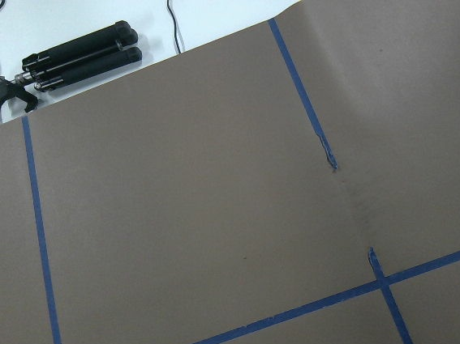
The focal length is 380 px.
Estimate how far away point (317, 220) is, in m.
0.467
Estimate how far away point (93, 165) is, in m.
0.537
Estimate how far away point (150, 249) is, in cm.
49.1
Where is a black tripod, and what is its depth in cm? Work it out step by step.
Pixel: (78, 61)
Opposite edges: (57, 46), (74, 82)
Apparent size = √((74 - 57)² + (82 - 46)²) = 40 px
True size ≈ 6.8 cm
Distance = focal length · true size / apparent size = 380 · 6.8 / 40 = 64.6 cm
